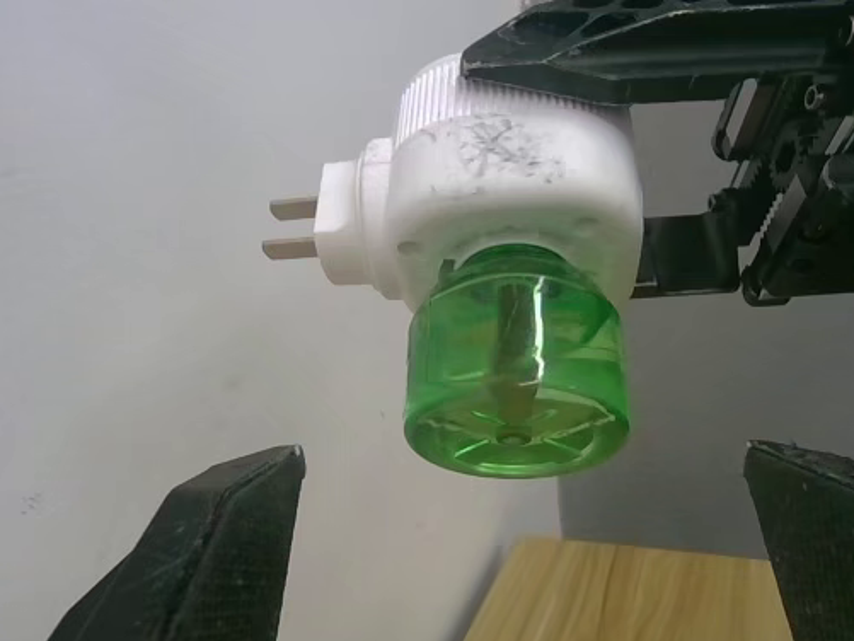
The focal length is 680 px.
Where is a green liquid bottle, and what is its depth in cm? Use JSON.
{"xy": [513, 362], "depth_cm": 10.3}
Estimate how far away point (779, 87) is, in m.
0.13
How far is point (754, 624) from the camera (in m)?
0.42
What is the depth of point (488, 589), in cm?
52.0
